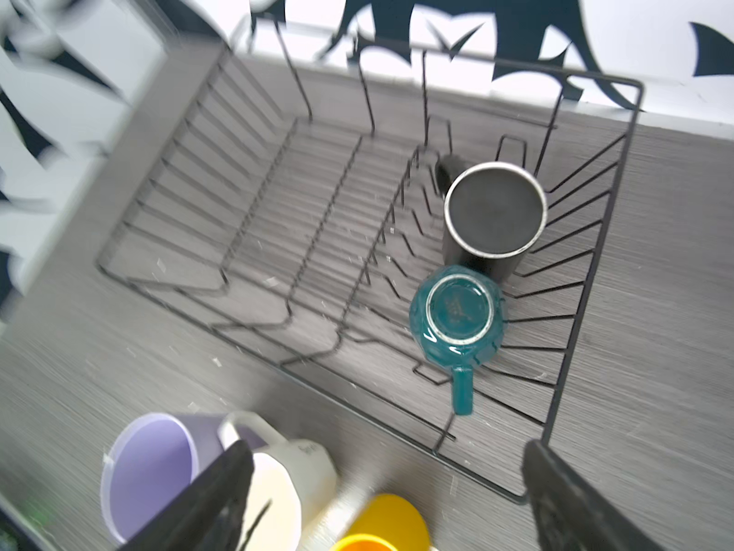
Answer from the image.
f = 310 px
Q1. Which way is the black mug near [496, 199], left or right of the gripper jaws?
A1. right

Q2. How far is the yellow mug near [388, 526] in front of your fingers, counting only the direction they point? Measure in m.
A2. about 0.078 meters

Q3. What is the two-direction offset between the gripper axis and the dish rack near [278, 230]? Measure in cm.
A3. left by 16.1 centimeters / down by 4.9 centimeters

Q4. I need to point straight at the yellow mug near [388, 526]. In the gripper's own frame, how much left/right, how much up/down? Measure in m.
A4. left by 0.004 meters / down by 0.194 meters

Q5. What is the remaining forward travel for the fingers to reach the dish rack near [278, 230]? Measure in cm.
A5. about 34.6 centimeters

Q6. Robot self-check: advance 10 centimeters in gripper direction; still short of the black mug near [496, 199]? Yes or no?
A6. yes

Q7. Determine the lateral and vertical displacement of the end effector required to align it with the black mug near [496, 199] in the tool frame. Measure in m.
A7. right by 0.084 meters / up by 0.027 meters

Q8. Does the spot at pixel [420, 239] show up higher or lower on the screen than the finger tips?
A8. higher

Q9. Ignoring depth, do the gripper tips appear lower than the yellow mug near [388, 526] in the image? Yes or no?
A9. no

